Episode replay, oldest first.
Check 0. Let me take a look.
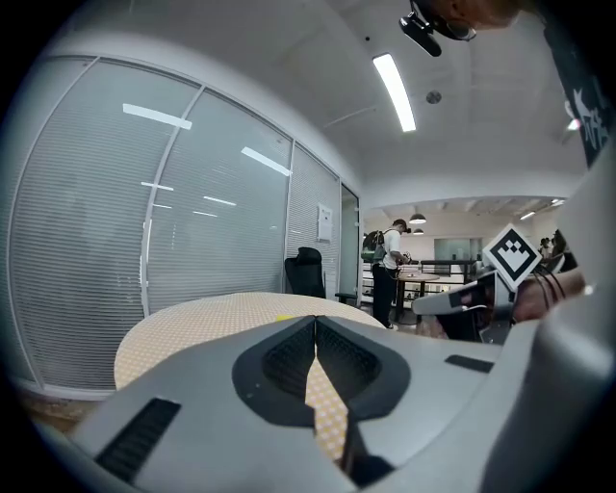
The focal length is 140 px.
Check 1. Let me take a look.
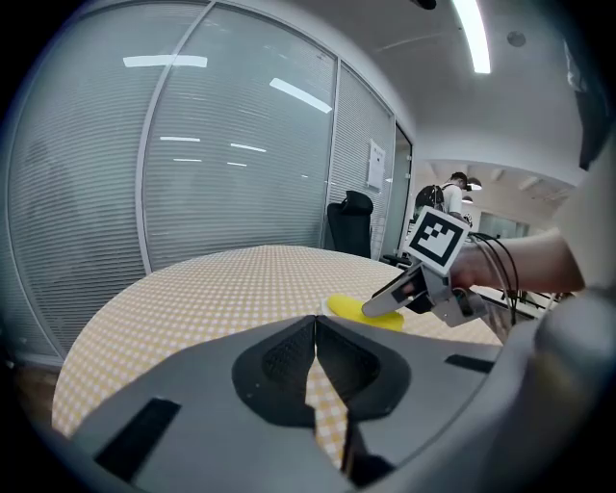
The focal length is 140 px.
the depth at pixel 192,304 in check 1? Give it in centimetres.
Approx. 26.1 cm
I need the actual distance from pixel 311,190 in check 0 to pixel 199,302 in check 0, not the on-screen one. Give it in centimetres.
Approx. 160.0 cm
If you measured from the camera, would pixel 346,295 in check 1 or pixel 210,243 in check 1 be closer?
Pixel 346,295 in check 1
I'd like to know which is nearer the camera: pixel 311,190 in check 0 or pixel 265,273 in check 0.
Pixel 265,273 in check 0
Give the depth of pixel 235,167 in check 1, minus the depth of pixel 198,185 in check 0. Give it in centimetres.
-17.8 cm
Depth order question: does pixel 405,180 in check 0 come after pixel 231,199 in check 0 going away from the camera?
Yes
